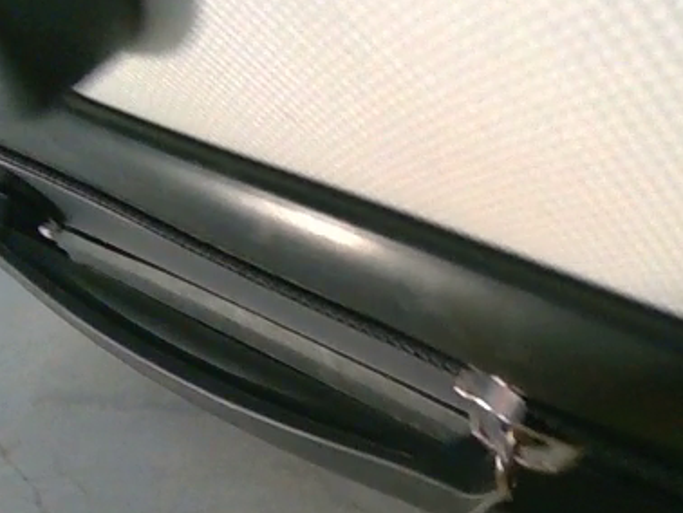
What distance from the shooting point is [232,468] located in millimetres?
191

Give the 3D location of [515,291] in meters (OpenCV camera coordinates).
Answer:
(0.017, 0.003, 0.069)

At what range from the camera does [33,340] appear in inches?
9.50

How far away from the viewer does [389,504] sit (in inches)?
6.78

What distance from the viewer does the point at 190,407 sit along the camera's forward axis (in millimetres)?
207

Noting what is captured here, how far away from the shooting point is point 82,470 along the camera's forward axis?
8.04 inches

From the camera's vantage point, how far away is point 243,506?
0.184 meters

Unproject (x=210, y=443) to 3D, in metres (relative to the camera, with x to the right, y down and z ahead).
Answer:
(-0.036, 0.052, 0.198)

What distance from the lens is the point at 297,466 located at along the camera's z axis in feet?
0.610

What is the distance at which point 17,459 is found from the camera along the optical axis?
0.213 metres

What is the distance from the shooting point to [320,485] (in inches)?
7.13
